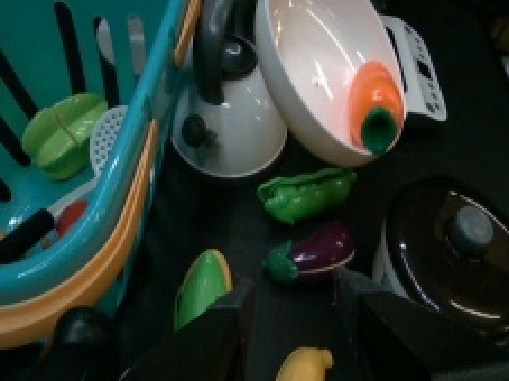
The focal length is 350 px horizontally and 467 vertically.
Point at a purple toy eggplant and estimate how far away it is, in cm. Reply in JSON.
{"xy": [332, 245], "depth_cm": 29.0}
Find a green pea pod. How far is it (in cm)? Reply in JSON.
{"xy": [306, 196], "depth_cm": 32.4}
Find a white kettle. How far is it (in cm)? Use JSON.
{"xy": [227, 126], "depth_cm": 31.8}
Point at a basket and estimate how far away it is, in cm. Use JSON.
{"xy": [57, 1], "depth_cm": 29.3}
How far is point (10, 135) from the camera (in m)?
0.31
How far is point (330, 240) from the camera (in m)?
0.29
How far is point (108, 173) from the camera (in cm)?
16.2
